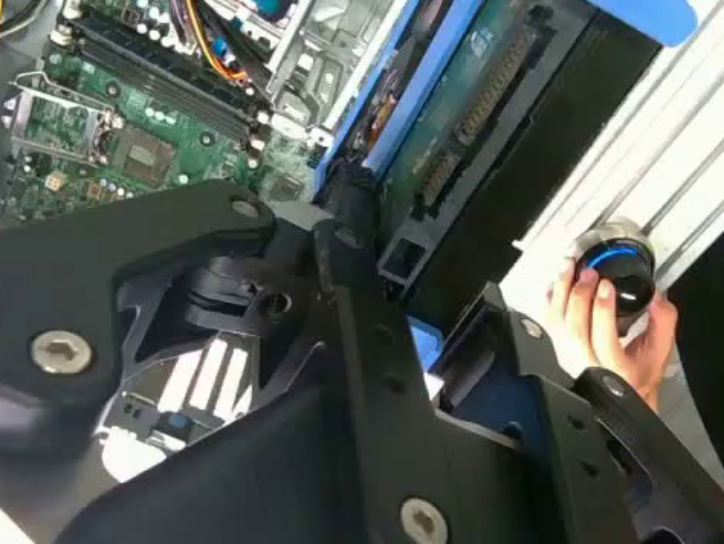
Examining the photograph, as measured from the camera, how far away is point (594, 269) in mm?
489

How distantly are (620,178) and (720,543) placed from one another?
442mm

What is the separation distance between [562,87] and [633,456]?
0.067 metres

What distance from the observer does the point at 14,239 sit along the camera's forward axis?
7.6 cm

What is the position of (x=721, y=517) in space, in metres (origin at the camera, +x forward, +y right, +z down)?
(0.092, 0.055, 0.037)

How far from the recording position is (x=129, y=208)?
0.303 ft

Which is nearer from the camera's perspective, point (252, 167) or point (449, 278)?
point (449, 278)

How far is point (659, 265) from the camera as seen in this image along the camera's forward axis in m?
0.525

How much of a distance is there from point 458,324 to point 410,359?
0.046 metres

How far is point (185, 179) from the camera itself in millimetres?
472

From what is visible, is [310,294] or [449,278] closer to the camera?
[310,294]

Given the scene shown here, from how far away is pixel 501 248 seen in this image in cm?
13.0

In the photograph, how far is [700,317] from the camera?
1.939 feet

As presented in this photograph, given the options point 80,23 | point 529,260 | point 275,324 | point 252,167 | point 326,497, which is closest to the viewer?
point 326,497

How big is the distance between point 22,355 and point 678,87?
49.2 centimetres

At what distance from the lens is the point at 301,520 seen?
65 mm

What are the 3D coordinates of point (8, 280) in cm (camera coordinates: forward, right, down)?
(7.0, -4.1, 0.1)

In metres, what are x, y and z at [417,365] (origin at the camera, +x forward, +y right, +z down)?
(0.086, 0.008, 0.013)

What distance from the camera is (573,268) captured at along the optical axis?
503mm

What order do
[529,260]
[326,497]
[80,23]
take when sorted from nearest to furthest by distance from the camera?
[326,497] < [80,23] < [529,260]

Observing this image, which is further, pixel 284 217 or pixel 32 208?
pixel 32 208

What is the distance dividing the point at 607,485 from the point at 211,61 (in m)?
0.370

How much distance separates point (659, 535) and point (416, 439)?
0.179 ft
